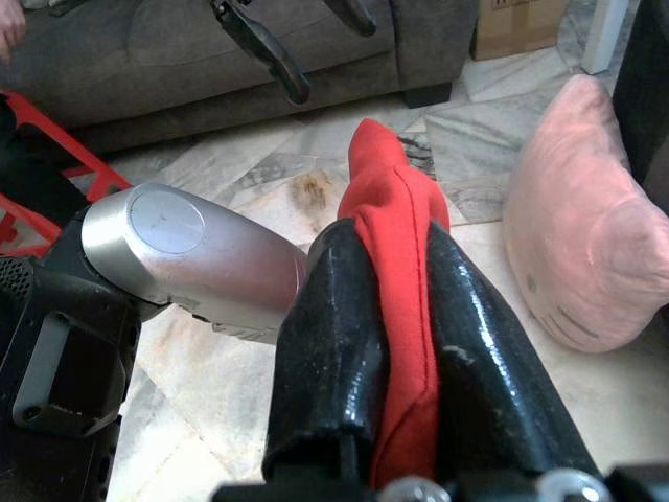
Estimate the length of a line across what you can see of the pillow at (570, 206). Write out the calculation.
True size ≈ 35.6 cm
Endpoints: (535, 133), (634, 337)
Size in the image = √((634 − 535)² + (337 − 133)²) = 227 px
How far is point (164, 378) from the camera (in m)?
0.942
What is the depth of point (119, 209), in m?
0.254
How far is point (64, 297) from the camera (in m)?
0.211
